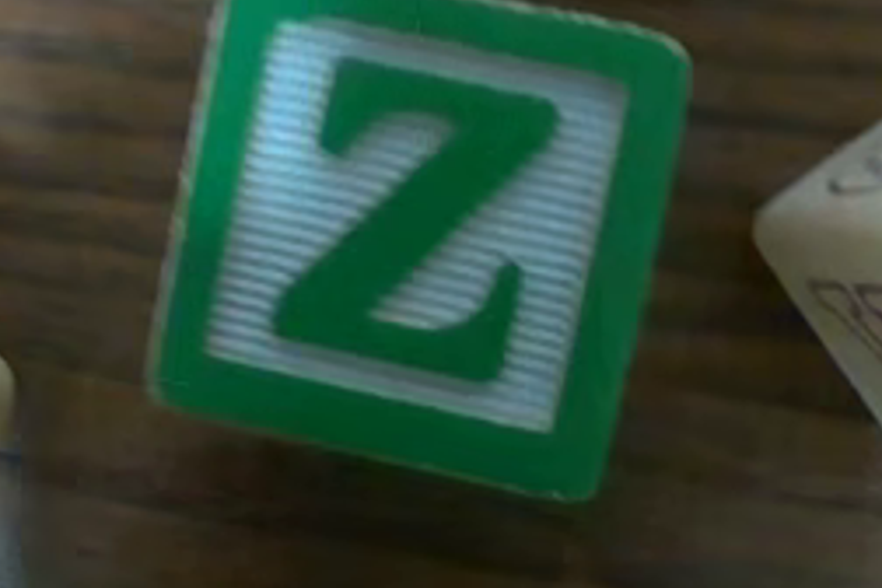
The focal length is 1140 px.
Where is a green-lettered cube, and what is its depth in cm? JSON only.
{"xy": [435, 127], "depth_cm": 7.1}
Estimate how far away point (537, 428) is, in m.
0.071
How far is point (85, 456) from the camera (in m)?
0.104
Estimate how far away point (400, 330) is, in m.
0.071
